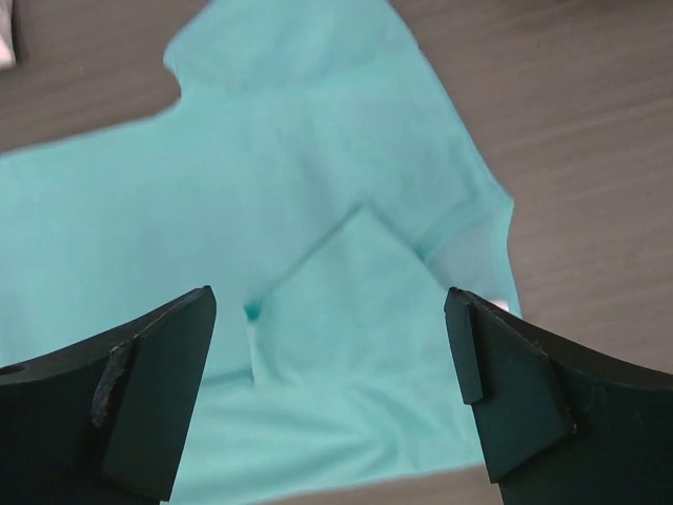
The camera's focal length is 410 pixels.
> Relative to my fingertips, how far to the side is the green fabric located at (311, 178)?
1.9 centimetres left
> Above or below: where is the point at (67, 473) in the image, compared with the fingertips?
below
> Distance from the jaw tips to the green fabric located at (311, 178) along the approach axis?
17.2 centimetres
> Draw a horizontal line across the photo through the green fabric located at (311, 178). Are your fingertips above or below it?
below
